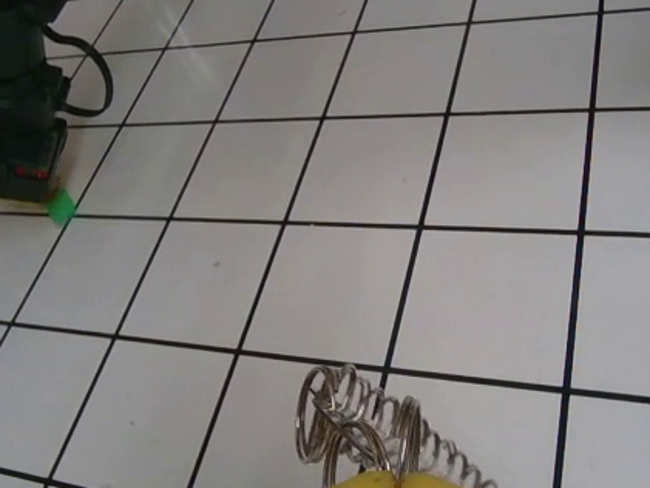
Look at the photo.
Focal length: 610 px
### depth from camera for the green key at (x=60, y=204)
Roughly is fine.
52 cm.

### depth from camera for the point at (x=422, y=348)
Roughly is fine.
35 cm.

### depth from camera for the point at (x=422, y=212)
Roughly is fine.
40 cm.

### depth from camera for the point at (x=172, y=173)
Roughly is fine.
51 cm.

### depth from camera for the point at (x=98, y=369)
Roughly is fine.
42 cm.

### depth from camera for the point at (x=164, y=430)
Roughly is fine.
38 cm.

